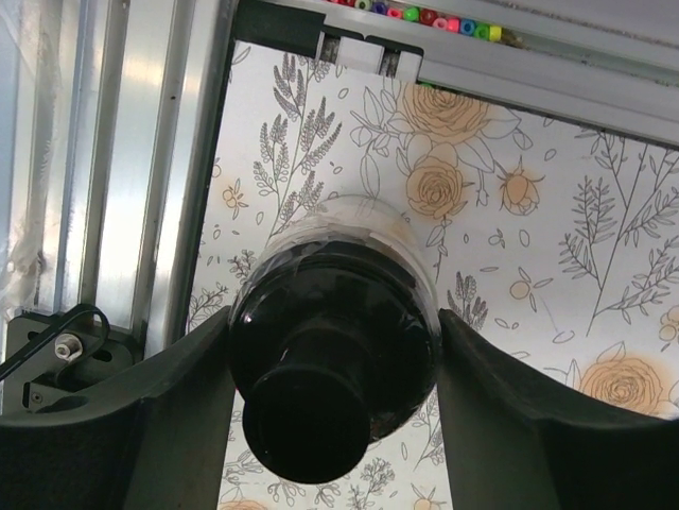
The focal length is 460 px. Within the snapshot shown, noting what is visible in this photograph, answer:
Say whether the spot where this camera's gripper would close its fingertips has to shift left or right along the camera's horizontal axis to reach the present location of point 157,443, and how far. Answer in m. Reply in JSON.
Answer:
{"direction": "left", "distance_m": 0.031}

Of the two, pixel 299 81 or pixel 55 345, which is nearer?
pixel 299 81

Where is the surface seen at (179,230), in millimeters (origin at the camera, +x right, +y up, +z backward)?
(-79, 12, -227)

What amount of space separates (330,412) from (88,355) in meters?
0.203

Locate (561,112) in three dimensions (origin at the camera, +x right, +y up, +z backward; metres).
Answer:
(0.105, 0.068, -0.213)

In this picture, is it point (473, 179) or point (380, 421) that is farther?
point (473, 179)

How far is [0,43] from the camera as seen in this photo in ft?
0.702

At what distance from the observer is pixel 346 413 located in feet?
0.278

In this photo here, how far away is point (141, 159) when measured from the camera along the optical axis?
0.727 feet

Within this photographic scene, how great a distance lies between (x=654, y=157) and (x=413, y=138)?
0.108m

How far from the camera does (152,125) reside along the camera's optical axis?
21.7cm

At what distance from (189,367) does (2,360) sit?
21.5 centimetres

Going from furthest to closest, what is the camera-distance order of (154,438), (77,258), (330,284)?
(77,258) > (330,284) > (154,438)

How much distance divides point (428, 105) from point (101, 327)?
0.197m

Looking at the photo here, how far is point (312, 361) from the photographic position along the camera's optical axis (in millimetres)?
87

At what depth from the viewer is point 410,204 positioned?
0.215 m

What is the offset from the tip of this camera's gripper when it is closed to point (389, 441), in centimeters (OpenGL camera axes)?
(2.7, -7.9, -9.5)

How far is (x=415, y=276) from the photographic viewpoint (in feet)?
0.398

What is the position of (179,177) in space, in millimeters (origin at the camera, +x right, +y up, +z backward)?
(-77, 37, -222)

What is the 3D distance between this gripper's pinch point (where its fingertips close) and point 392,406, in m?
0.043

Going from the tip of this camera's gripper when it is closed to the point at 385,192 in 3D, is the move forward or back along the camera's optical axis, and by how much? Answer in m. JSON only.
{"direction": "forward", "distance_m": 0.066}

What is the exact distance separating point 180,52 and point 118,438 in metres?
0.191

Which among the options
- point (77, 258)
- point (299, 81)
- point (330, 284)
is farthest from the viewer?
point (77, 258)

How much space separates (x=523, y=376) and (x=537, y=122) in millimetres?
150

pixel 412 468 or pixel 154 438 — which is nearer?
pixel 154 438

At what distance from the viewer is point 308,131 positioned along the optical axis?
21.2 cm

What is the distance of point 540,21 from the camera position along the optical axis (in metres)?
0.235
